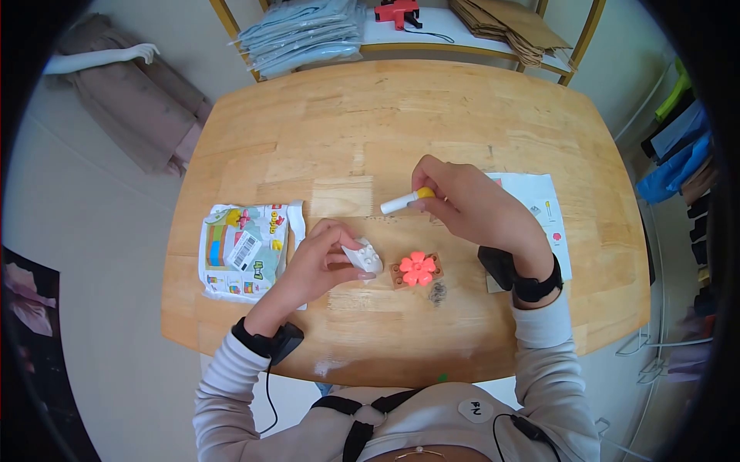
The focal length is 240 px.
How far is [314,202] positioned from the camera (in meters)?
0.39

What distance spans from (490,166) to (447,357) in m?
0.33

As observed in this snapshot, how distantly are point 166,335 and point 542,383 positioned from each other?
0.69 metres

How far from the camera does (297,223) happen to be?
14.61 inches

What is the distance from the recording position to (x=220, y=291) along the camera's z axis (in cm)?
34.5

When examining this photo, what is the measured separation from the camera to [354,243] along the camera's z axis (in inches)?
12.31

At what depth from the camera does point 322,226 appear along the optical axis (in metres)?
0.31

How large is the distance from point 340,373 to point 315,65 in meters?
0.67

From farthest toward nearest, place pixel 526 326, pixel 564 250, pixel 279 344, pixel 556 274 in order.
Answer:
pixel 564 250 > pixel 279 344 > pixel 526 326 > pixel 556 274

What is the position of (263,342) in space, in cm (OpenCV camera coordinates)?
(-12.6, 12.8, 25.4)

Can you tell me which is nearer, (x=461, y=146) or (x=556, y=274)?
(x=556, y=274)

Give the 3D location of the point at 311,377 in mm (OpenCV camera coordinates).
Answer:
(-83, 214, 314)

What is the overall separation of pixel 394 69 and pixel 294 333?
0.58m

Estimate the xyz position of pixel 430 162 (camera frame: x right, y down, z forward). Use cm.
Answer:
(6.4, -7.5, 21.7)

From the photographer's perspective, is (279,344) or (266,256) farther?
(266,256)

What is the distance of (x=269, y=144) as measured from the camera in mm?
444

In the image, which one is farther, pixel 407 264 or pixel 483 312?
pixel 483 312

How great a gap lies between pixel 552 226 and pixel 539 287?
0.745 ft

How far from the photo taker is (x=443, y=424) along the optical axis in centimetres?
16.5

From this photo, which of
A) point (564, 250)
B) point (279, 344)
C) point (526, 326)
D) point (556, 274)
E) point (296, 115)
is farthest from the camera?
point (296, 115)

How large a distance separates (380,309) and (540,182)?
366 millimetres

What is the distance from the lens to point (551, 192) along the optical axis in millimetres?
335

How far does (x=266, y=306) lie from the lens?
254 mm
